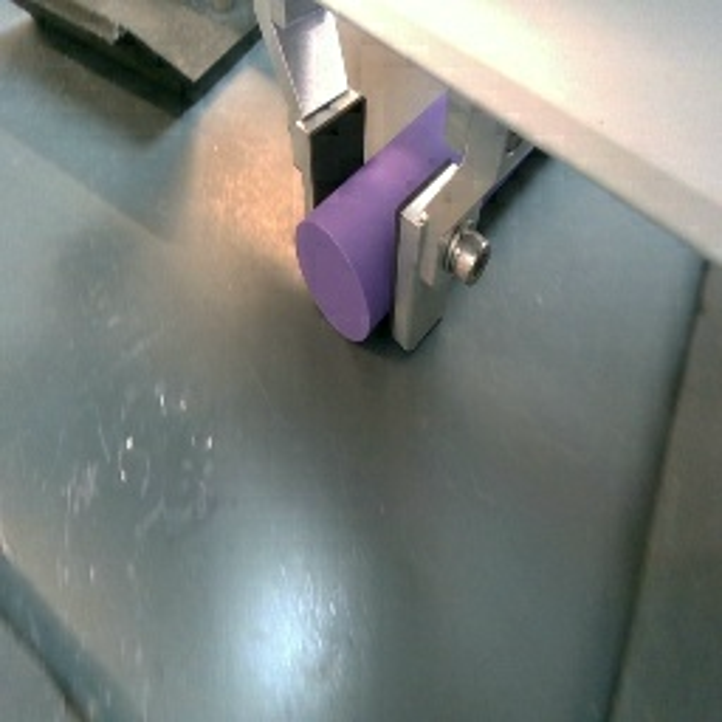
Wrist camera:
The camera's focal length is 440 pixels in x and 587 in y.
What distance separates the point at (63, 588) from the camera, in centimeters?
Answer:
11.4 centimeters
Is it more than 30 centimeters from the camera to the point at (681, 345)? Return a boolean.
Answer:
False
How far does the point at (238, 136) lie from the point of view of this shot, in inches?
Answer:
7.4 inches
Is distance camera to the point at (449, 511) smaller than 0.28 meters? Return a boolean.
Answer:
True
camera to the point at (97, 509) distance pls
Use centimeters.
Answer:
12.2 centimeters
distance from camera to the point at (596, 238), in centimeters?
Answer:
15.9 centimeters
